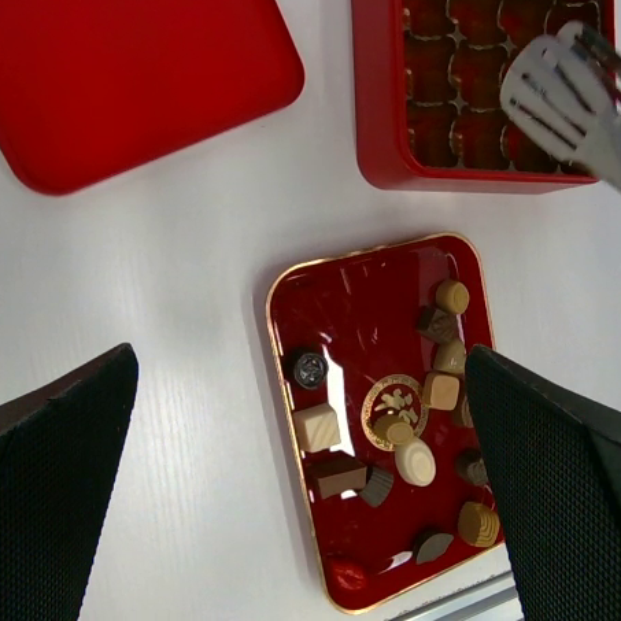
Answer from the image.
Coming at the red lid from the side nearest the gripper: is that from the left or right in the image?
right
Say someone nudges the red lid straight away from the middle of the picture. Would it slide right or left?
left
